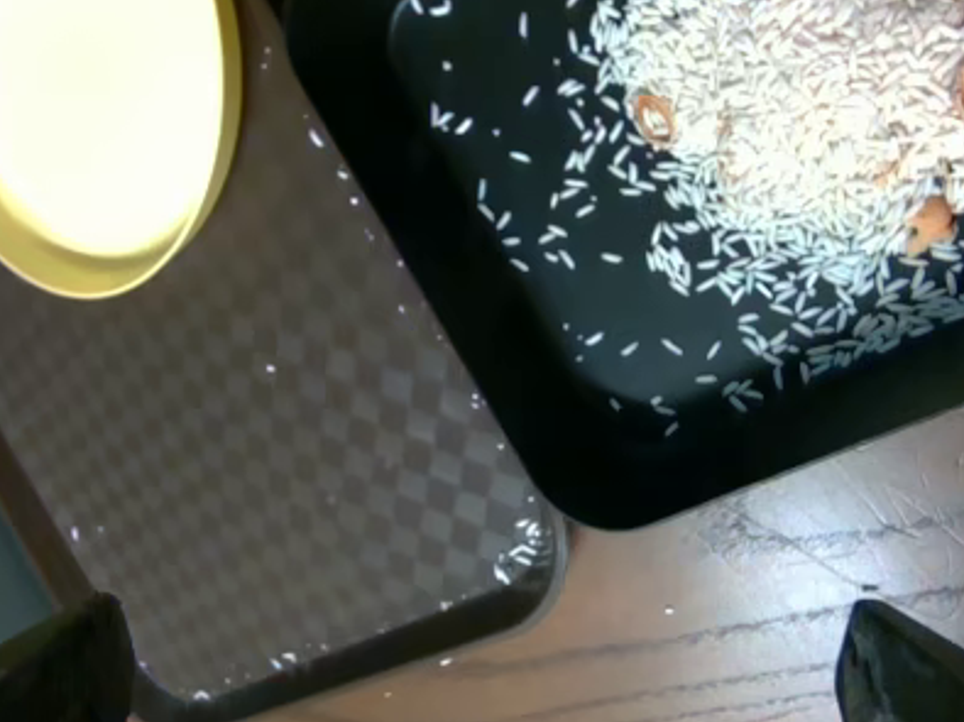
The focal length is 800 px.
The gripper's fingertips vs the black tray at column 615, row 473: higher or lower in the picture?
The gripper's fingertips are lower in the picture.
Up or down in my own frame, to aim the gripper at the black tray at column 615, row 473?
In the tool frame, pointing straight at the black tray at column 615, row 473 requires the gripper to move down.
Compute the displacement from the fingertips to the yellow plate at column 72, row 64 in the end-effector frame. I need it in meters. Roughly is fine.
Travel 0.16m to the left, 0.05m up and 0.27m forward.
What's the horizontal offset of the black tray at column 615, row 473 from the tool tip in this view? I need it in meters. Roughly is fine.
About 0.04m to the right.
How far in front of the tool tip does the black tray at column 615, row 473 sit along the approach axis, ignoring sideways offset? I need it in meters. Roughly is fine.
Still 0.14m.
